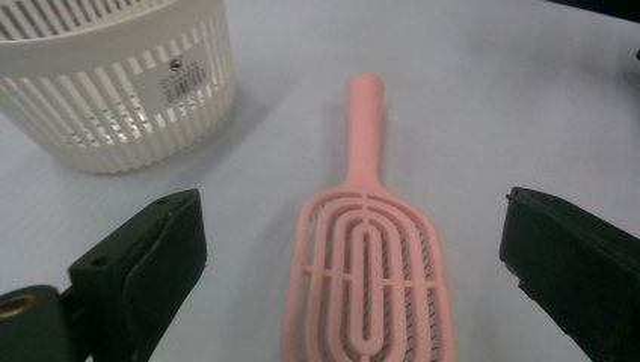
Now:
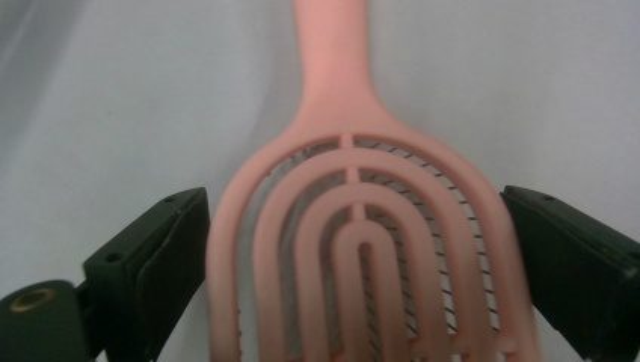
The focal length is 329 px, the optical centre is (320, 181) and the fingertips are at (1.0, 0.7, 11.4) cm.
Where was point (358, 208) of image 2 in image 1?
[365, 219]
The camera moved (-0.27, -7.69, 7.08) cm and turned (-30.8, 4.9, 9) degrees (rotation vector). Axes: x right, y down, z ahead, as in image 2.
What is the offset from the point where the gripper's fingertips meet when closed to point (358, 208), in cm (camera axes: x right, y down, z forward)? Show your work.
Match in image 1: (365, 219)
Lens distortion: small
Corrected for the turn = (365, 219) rotated by (30.8, -4.9, -9) degrees = (330, 28)
Shift in y = 28 - 208 = -180 px
Pixels from centre = 28 - 181 = -153 px
Depth = (focal length × move down - pixels from centre × move ahead) / shift = (329 × (-7.69) - (-153) × 7.08) / (-180) = (-2530.01 - (-1083.24)) / (-180) = -1446.77 / (-180) = 8.0 cm
Right of the camera = (x - centre x) × depth / focal length = (358 - 320) × 8.0 / 329 = 0.9 cm
Down from the camera = (y - centre y) × depth / focal length = (208 - 181) × 8.0 / 329 = 0.7 cm
From the fingertips = (right, down, depth) - fingertips = (0.9, 0.7, 8.0) - (1.0, 0.7, 11.4) = (-0.1, 0.0, -3.4) cm
Between the fingers? maybe
